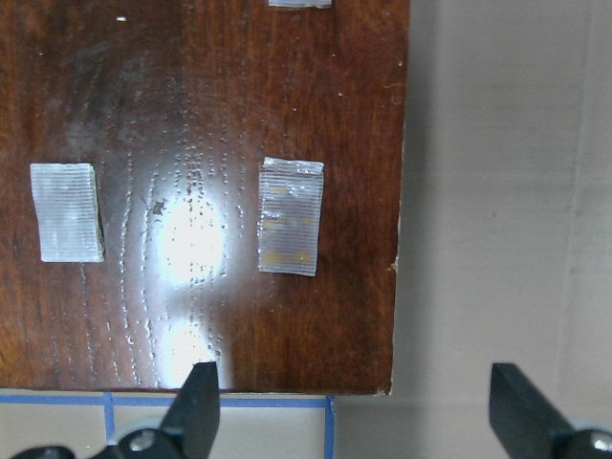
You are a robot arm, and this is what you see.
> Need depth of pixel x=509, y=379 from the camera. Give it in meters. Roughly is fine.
Looks like 0.13 meters.
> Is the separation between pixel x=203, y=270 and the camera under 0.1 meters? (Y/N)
N
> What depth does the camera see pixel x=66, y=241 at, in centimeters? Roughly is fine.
Depth: 30 centimeters.
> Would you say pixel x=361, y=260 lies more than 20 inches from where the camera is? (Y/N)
N
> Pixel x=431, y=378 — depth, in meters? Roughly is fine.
The depth is 0.46 meters.
